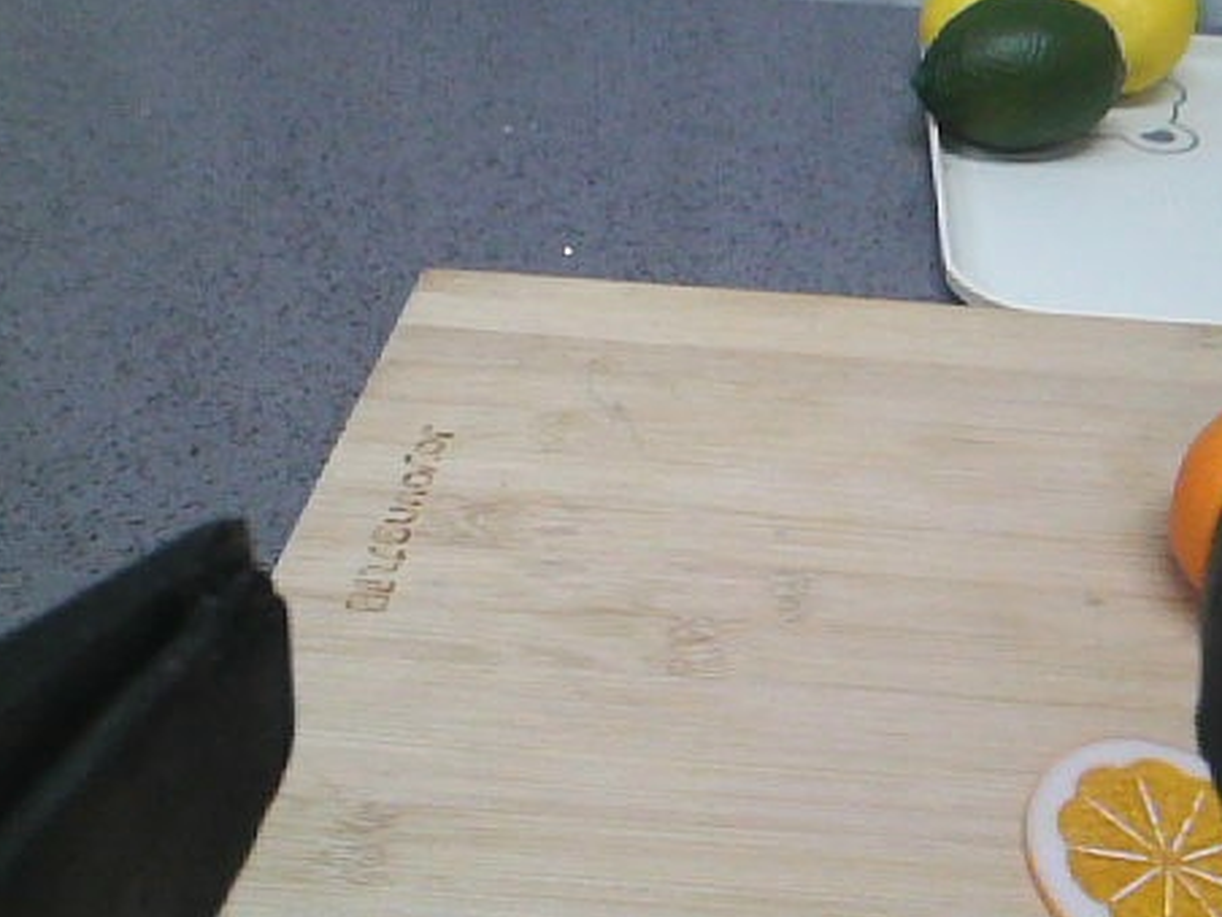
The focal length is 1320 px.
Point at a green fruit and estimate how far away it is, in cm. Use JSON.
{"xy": [1023, 74], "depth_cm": 53.4}
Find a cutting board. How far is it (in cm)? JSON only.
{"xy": [715, 604], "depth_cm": 32.9}
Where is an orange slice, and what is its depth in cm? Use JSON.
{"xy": [1131, 834], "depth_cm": 27.9}
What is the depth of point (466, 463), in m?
0.367
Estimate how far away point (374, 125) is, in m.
0.566
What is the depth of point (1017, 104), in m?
0.538
